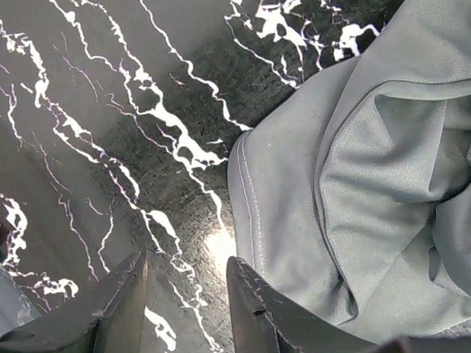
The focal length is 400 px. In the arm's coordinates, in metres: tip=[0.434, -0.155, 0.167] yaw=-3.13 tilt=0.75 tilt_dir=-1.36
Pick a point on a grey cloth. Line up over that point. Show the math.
Grey cloth: pixel (374, 188)
Spot straight below the gripper: (225, 212)
Gap right in the picture ≈ 0.094 m
Gap up in the picture ≈ 0.024 m
Picture right, in the arm's axes = (cos(yaw), sin(yaw)) = (cos(-3.13), sin(-3.13)) = (-1.000, -0.012)
Picture up, in the arm's axes = (-sin(yaw), cos(yaw)) = (0.012, -1.000)
Move = gap right × picture right + gap up × picture up = 0.094 × (-1.000, -0.012) + 0.024 × (0.012, -1.000) = (-0.094, -0.025) m
Target = tip + move = (0.434, -0.155) + (-0.094, -0.025) = (0.340, -0.180) m
Distance to move = √((-0.094)² + (-0.025)²) = 0.097 m
Lined up before the move (within 0.02 m)? 0.097 ≥ 0.02, so no
